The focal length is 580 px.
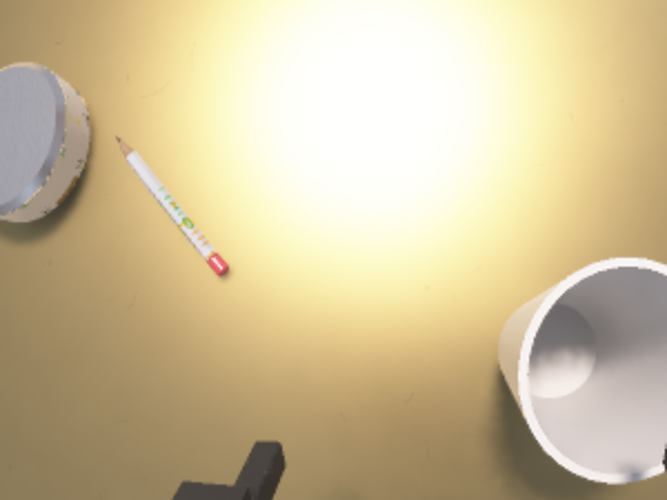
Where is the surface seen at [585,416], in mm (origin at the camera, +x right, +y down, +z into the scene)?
(109, 73, 227)

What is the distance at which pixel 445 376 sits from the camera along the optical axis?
0.28 metres

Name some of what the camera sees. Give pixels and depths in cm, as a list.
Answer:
- pencil (174, 210): 29.2 cm
- can (21, 143): 27.8 cm
- cup (616, 367): 23.9 cm

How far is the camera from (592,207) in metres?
0.28

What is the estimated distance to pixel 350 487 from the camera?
27.5 cm

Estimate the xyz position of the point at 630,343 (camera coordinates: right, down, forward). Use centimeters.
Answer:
(13.0, 4.1, 22.8)

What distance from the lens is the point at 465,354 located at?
0.28m

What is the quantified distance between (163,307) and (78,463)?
0.10m

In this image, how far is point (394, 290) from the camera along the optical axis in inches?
11.12

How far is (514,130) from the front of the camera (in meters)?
0.28

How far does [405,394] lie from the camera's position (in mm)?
277

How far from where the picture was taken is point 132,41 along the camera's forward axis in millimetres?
314
